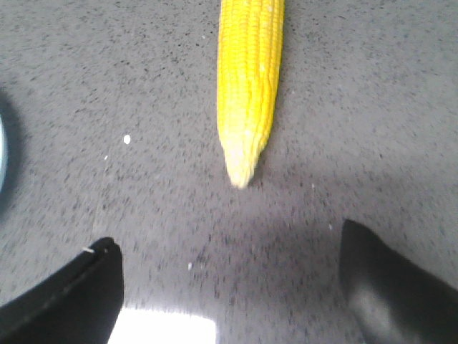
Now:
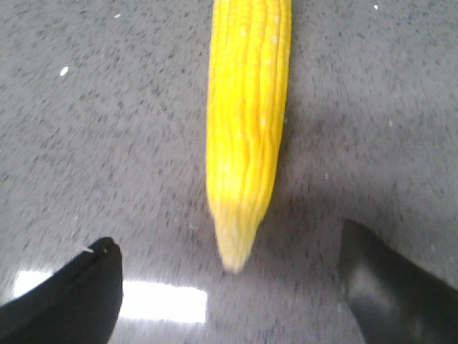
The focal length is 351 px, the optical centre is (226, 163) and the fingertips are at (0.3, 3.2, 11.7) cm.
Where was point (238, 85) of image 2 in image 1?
[242, 41]
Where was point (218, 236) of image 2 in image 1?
[227, 160]
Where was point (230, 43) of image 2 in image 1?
[236, 11]
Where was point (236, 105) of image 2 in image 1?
[241, 55]
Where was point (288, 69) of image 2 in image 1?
[281, 33]
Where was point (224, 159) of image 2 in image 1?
[231, 96]
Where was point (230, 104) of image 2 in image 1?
[235, 55]
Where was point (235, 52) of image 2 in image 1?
[239, 17]
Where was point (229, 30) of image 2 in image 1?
[234, 2]
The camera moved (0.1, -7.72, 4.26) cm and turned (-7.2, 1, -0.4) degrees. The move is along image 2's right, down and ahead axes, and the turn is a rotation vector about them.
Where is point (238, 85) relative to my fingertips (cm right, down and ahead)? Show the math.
Match in image 1: (242, 41)
Lens distortion: small
With the camera's turn undone = (242, 41) rotated by (7.2, -1, 0.4) degrees = (238, -11)
Disparity in y = -11 − 85 = -96 px
Pixels from centre = -11 − 163 = -174 px
Depth = (focal length × move down − pixels from centre × move ahead) / disparity = (351 × (-7.72) − (-174) × 4.26) / (-96) = (-2709.72 − (-741.24)) / (-96) = -1968.48 / (-96) = 20.5 cm
Right of the camera = (x − centre x) × depth / focal length = (238 − 226) × 20.5 / 351 = 0.7 cm
Down from the camera = (y − centre y) × depth / focal length = (85 − 163) × 20.5 / 351 = -4.6 cm
Offset = (right, down, depth) − fingertips = (0.7, -4.6, 20.5) − (0.3, 3.2, 11.7) = (0.4, -7.8, 8.8) cm
If I closed now, would that point be between the fingertips? no
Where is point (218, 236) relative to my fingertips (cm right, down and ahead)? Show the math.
Match in image 1: (227, 160)
Lens distortion: small
With the camera's turn undone = (227, 160) rotated by (7.2, -1, 0.4) degrees = (221, 116)
Disparity in y = 116 − 236 = -120 px
Pixels from centre = 116 − 163 = -47 px
Depth = (focal length × move down − pixels from centre × move ahead) / disparity = (351 × (-7.72) − (-47) × 4.26) / (-120) = (-2709.72 − (-200.22)) / (-120) = -2509.5 / (-120) = 20.9 cm
Right of the camera = (x − centre x) × depth / focal length = (218 − 226) × 20.9 / 351 = -0.5 cm
Down from the camera = (y − centre y) × depth / focal length = (236 − 163) × 20.9 / 351 = 4.3 cm
Offset = (right, down, depth) − fingertips = (-0.5, 4.3, 20.9) − (0.3, 3.2, 11.7) = (-0.8, 1.1, 9.2) cm
If I closed now, would that point be between the fingertips? no
